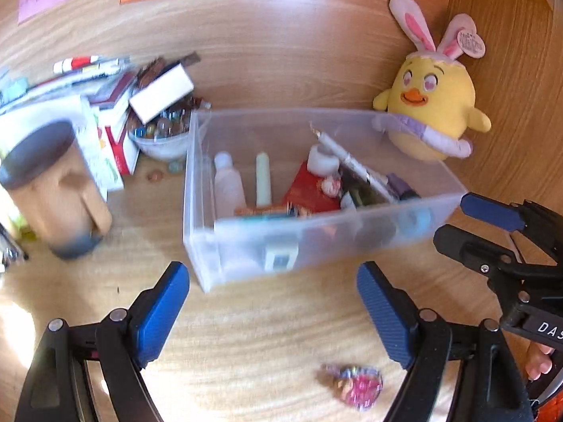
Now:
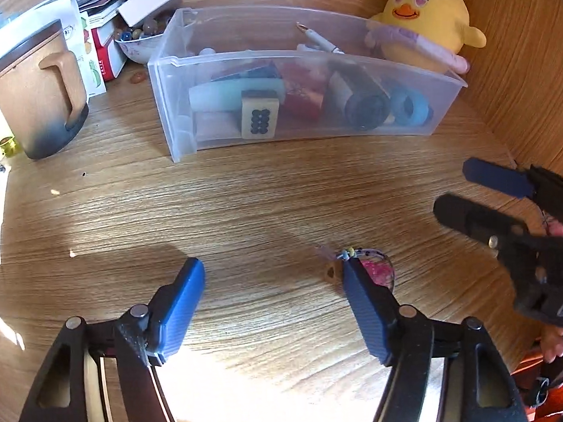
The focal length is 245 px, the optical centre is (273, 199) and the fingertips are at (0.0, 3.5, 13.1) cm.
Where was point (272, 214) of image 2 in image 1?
[292, 341]
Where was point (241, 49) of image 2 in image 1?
[257, 152]
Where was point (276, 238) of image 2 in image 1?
[295, 361]
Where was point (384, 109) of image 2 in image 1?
[391, 230]
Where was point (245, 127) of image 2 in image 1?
[268, 265]
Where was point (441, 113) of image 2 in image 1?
[442, 219]
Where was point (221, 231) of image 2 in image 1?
[252, 358]
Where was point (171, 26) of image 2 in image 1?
[190, 145]
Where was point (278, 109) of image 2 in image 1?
[298, 253]
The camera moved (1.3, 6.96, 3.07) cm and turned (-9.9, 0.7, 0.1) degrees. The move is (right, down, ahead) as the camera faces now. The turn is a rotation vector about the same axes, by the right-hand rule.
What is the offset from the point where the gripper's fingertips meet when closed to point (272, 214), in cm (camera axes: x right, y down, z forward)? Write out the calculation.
Same point in image 1: (292, 341)
Lens distortion: too large to triangulate
Depth ≈ 14.9 cm
Right of the camera = (x − centre x) × depth ÷ focal length = (272 − 273) × 14.9 ÷ 245 = -0.1 cm
Down from the camera = (y − centre y) × depth ÷ focal length = (214 − 199) × 14.9 ÷ 245 = 0.9 cm
From the fingertips = (right, down, depth) − fingertips = (-0.1, 0.9, 14.9) − (0.0, 3.5, 13.1) = (-0.1, -2.6, 1.8) cm
Is that point where the fingertips would close? no
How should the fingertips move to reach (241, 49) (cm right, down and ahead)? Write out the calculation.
Same point in image 1: (257, 152)
Lens distortion: too large to triangulate
Depth ≈ 25.0 cm
Right of the camera ≈ -3.8 cm
Down from the camera ≈ -17.7 cm
From the fingertips = (right, down, depth) − fingertips = (-3.8, -17.7, 25.0) − (0.0, 3.5, 13.1) = (-3.8, -21.2, 11.9) cm
Is that point where the fingertips would close? no
